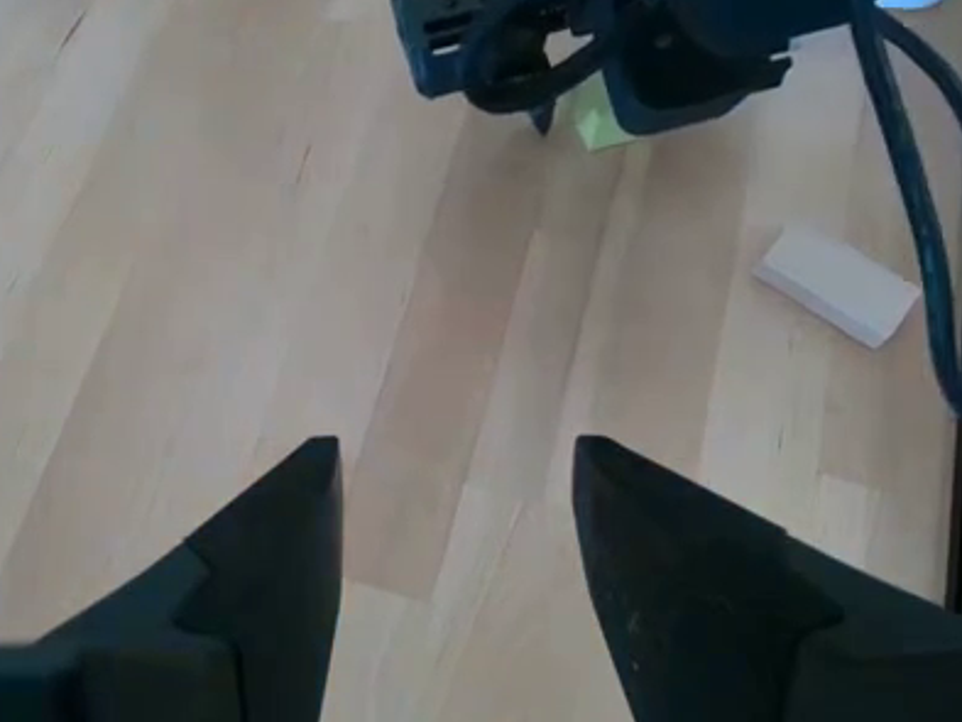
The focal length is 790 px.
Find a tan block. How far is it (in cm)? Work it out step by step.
Pixel: (840, 285)
Edge pixels: (770, 242), (902, 322)
Size in the image = √((902 - 770)² + (322 - 242)²) = 154 px
Actual size ≈ 6.4 cm
Depth = focal length · actual size / size in the image = 790 · 6.4 / 154 = 32.8 cm
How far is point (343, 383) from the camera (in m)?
0.366
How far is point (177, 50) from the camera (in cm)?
44.4
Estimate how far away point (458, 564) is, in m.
0.333
